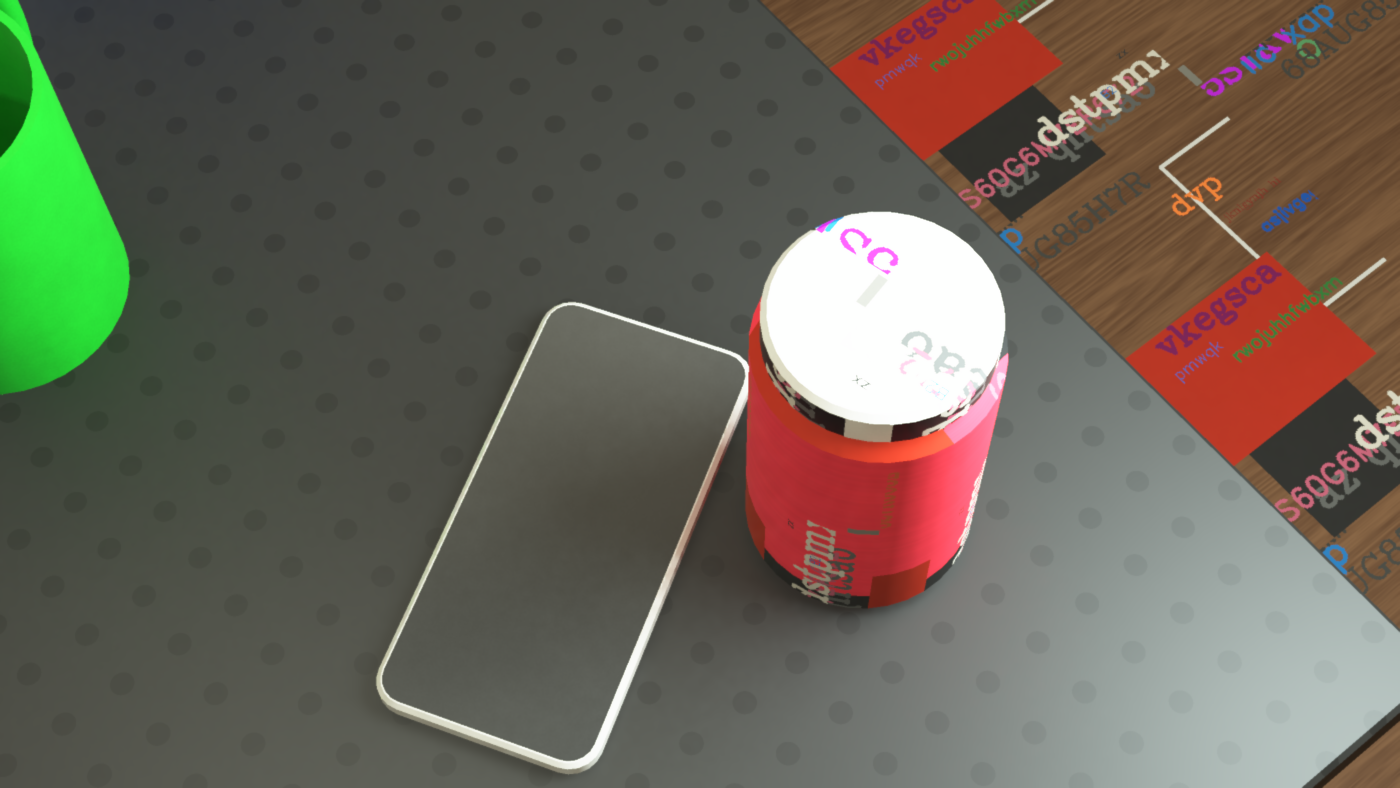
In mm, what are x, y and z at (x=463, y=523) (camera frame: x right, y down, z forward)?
(-78, 43, 734)

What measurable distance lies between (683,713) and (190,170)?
10.87 inches

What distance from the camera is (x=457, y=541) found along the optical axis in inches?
28.78

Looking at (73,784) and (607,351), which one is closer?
(73,784)

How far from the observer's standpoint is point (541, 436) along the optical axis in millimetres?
749

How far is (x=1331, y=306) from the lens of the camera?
154.1 cm

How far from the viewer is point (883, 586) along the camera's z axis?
2.317 feet

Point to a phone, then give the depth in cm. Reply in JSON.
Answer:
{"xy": [566, 538], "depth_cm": 73.1}

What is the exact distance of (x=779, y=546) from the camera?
0.706 m

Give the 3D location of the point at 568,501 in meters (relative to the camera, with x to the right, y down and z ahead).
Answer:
(-0.044, 0.036, 0.737)

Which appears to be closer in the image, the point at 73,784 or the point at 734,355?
the point at 73,784

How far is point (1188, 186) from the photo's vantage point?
62.53 inches

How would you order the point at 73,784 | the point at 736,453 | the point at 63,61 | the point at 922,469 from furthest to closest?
the point at 63,61
the point at 736,453
the point at 73,784
the point at 922,469

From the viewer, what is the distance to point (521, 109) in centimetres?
82.2

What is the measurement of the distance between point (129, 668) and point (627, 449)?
177 mm

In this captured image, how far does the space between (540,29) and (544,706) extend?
0.894 ft

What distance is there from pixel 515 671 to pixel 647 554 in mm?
58

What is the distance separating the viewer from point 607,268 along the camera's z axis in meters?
0.789
